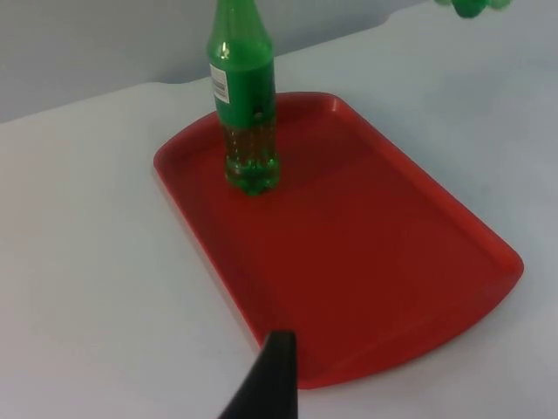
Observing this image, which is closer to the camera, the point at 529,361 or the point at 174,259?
the point at 529,361

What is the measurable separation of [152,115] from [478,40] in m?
0.506

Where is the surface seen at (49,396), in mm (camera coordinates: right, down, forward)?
(-188, 143, 436)

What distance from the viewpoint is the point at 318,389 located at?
1.423 feet

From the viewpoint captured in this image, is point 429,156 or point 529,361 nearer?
point 529,361

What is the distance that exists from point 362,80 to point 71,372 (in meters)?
0.531

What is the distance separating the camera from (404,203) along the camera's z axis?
579 mm

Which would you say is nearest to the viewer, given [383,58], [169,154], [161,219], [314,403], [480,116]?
[314,403]

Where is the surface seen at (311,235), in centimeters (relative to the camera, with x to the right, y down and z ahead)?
(3.0, 1.7, 54.9)

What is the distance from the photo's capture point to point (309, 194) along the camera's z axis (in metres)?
0.593

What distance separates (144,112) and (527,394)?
0.549 m

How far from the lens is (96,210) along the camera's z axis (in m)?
0.584

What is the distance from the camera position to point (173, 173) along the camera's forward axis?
618mm

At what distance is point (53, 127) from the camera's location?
0.692 m

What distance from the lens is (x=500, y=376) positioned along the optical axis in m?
0.440

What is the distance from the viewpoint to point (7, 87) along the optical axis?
66.9 cm

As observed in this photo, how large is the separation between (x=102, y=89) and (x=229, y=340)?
434mm

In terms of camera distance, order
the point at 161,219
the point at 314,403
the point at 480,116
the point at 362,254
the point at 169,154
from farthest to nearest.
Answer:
the point at 480,116 > the point at 169,154 > the point at 161,219 > the point at 362,254 > the point at 314,403

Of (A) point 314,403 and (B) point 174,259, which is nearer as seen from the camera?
(A) point 314,403

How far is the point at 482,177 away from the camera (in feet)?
1.998

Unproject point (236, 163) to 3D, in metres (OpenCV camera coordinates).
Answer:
(-0.048, -0.059, 0.565)

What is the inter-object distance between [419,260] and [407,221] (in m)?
0.053

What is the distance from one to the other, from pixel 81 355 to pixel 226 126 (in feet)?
0.813
